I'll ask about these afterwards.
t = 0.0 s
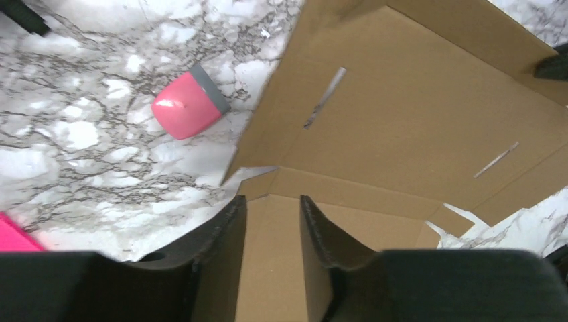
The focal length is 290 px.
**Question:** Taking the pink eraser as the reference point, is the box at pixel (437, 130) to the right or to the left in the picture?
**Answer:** right

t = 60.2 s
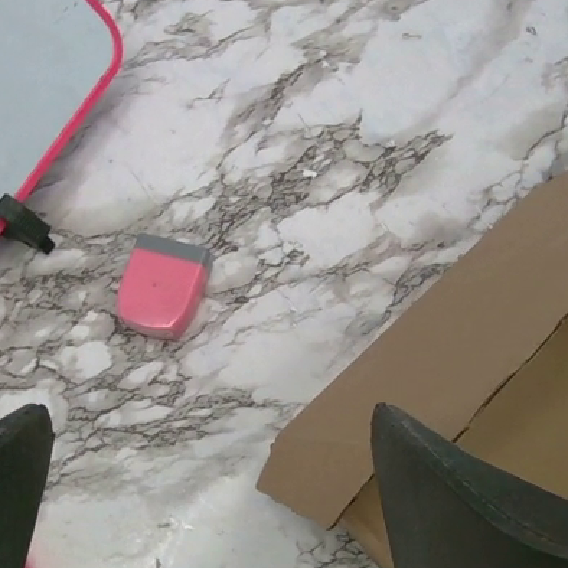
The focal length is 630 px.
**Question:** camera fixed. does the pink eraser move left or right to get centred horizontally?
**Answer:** right

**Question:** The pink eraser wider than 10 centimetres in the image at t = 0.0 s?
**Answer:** no

